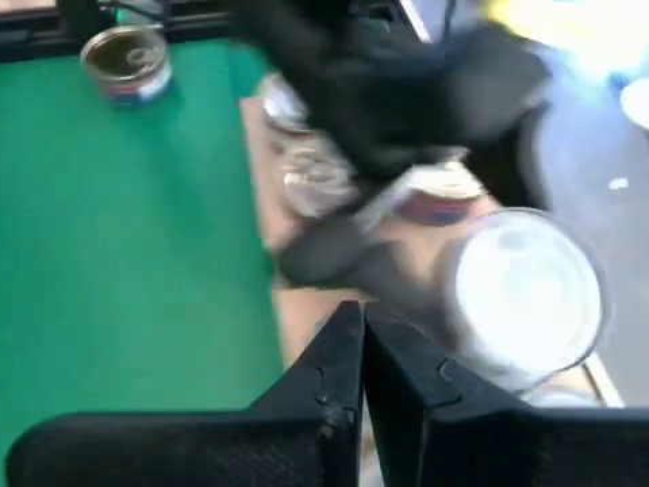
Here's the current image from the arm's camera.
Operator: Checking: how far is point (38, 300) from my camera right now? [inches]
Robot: 14.2
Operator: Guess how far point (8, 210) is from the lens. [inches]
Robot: 15.9
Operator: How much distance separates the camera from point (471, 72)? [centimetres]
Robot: 16.6
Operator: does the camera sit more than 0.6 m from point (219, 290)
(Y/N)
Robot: N
